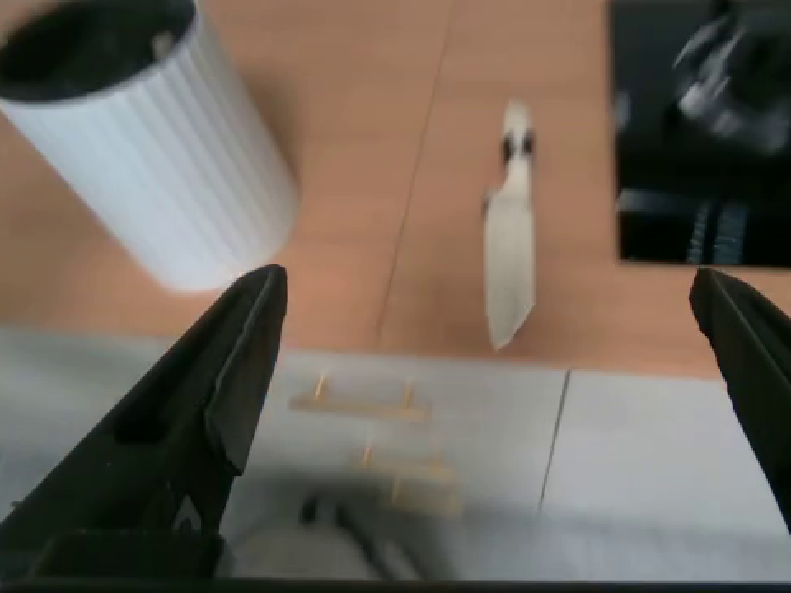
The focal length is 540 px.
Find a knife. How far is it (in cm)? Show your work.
Location: (508, 246)
Edges: (483, 225), (534, 225)
Apparent size = 534 - 483 = 51 px
Physical size ≈ 4.4 cm
Depth = focal length · physical size / apparent size = 540 · 4.4 / 51 = 46.6 cm
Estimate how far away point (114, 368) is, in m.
0.657
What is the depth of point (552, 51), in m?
0.592
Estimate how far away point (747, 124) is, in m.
0.506
